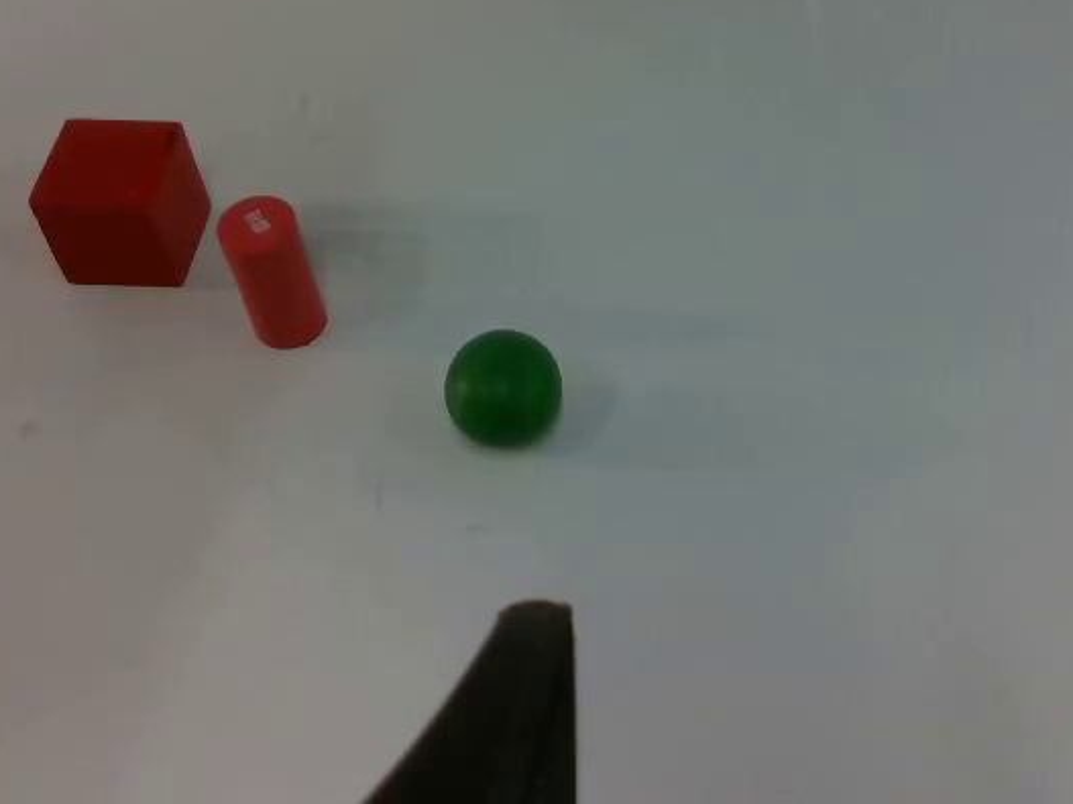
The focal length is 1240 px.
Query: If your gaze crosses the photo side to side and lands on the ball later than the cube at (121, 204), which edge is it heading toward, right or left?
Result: Right
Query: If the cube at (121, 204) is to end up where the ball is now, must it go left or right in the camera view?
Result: Right
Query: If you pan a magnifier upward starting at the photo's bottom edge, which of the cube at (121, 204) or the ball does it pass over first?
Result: The ball
